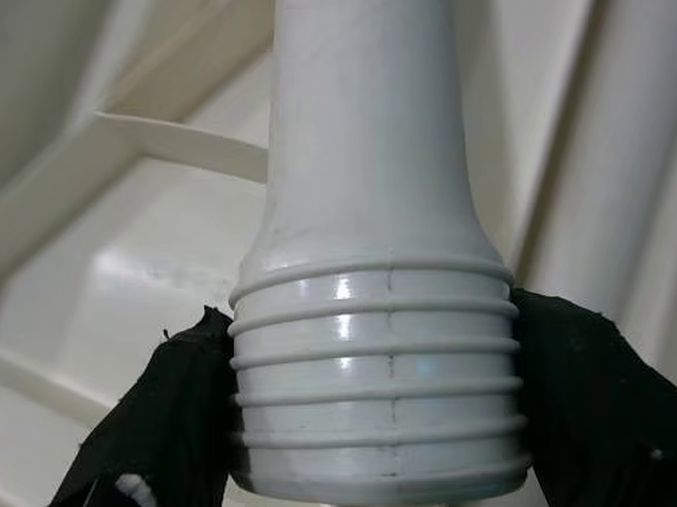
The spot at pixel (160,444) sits 6.5 centimetres from the camera.
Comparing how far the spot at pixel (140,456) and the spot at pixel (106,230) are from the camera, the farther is the spot at pixel (106,230).
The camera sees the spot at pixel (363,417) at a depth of 7.0 centimetres.
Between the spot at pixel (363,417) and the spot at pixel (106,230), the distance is 17.5 centimetres.
